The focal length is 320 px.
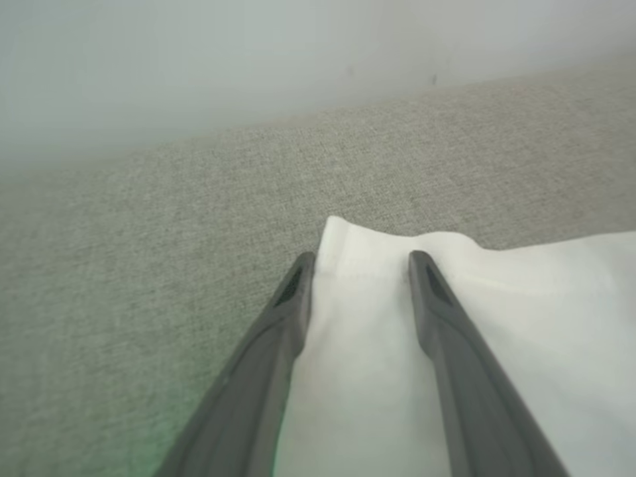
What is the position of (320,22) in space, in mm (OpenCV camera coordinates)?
(2, -178, 271)

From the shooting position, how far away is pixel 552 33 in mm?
325

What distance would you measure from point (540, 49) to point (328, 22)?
9.93 inches

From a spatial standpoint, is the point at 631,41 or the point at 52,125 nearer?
the point at 52,125

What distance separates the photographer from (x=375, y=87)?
328 millimetres

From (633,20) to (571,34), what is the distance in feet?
0.30

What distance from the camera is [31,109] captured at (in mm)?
266

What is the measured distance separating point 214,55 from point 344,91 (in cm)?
12.1

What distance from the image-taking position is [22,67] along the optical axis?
0.24m

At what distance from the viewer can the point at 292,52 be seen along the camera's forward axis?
0.930 feet

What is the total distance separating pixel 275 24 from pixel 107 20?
0.12m

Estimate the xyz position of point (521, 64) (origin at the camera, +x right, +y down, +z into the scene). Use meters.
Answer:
(0.233, -0.202, 0.347)

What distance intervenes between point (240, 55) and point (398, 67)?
15.0 centimetres

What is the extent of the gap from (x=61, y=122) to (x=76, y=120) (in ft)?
0.03

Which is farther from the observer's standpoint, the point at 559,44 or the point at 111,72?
the point at 559,44

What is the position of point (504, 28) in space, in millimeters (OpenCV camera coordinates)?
(188, -215, 308)

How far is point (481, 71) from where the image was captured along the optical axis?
34.4 centimetres

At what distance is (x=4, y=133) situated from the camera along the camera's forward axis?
0.27 metres

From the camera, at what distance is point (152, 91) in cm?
28.1

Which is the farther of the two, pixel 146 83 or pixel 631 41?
pixel 631 41

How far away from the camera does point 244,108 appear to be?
312 mm
